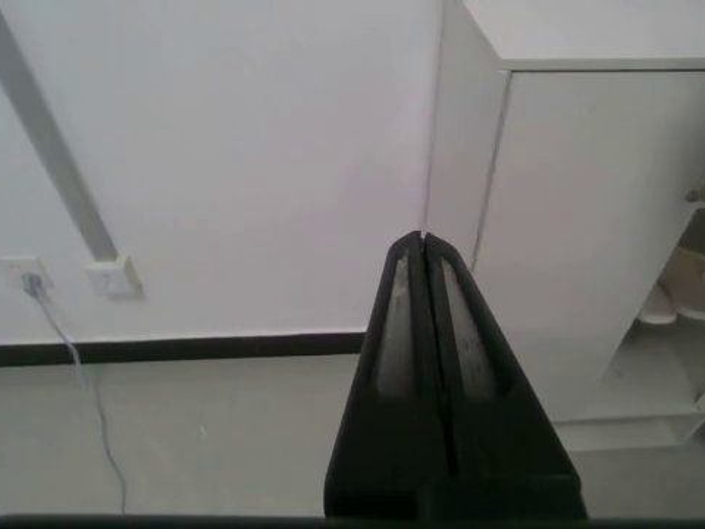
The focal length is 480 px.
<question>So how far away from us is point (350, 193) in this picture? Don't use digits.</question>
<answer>Seven hundred seventy-six millimetres.</answer>
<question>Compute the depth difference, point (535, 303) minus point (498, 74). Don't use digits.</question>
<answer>One hundred eighty millimetres.</answer>
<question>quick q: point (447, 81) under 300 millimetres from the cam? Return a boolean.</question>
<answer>False</answer>
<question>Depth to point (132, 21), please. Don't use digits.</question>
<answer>Six hundred nine millimetres.</answer>
